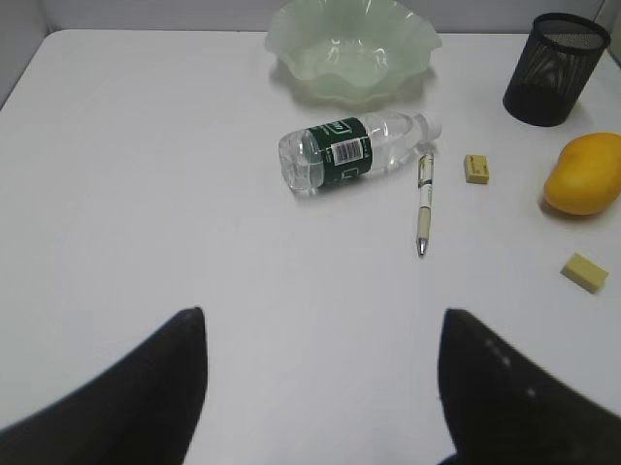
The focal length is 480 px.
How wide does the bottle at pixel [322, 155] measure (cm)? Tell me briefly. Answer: 5.4cm
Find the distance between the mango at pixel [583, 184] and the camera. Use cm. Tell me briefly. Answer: 43.8cm or so.
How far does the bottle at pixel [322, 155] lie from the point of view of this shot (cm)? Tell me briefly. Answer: It's 44.2cm away.
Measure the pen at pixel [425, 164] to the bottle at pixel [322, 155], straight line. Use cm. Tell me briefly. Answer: Best guess: 12.7cm.
